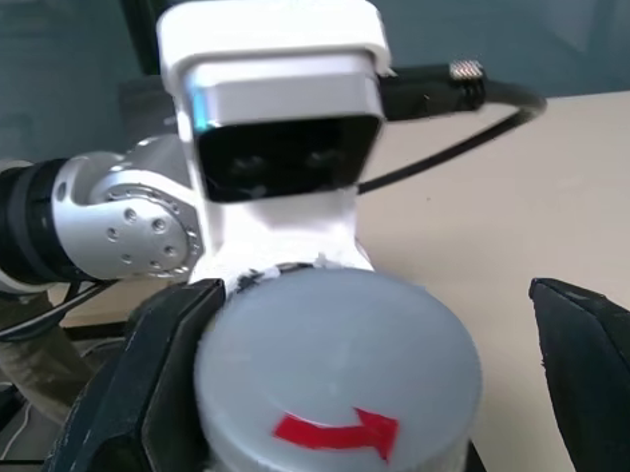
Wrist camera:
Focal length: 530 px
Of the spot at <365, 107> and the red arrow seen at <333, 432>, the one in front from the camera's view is the red arrow seen at <333, 432>.
